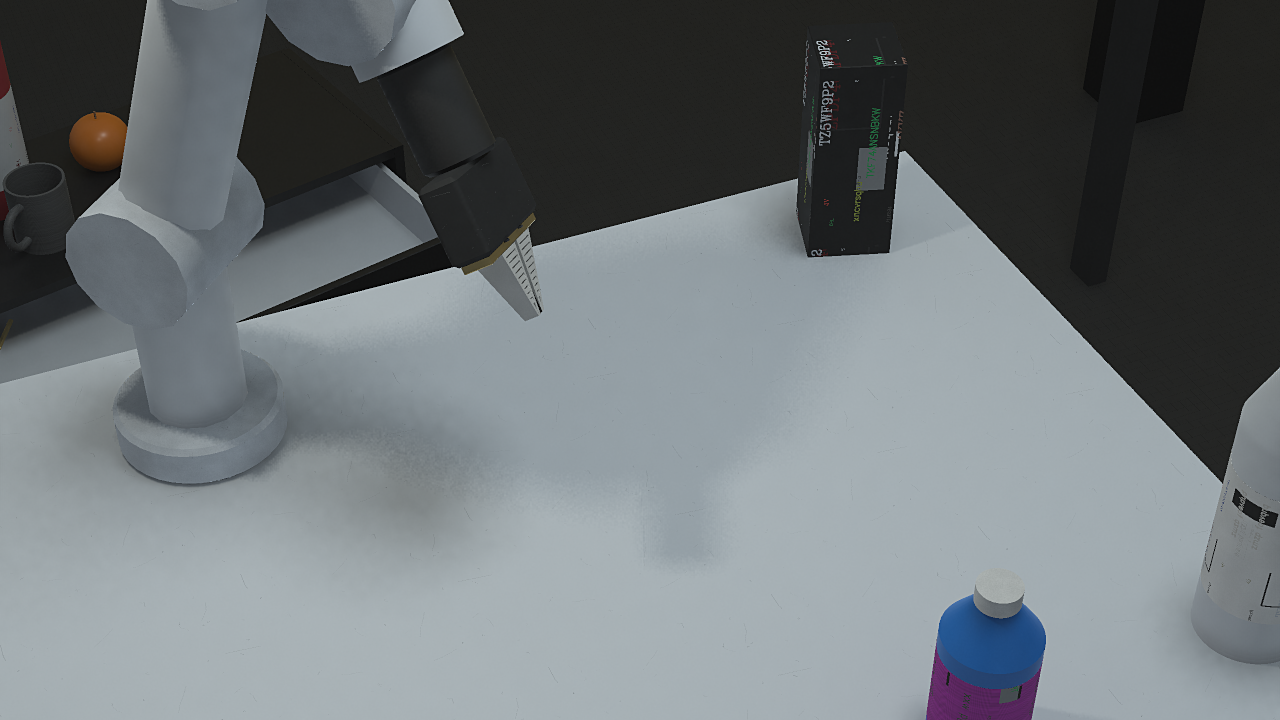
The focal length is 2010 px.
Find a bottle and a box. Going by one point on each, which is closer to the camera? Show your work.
Bottle: pixel (987, 654), depth: about 123.5 cm
Box: pixel (850, 138), depth: about 164.6 cm
Depths: 123.5 < 164.6
Answer: bottle
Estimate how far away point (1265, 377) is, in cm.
288.9
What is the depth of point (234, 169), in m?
1.431
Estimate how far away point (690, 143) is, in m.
3.348
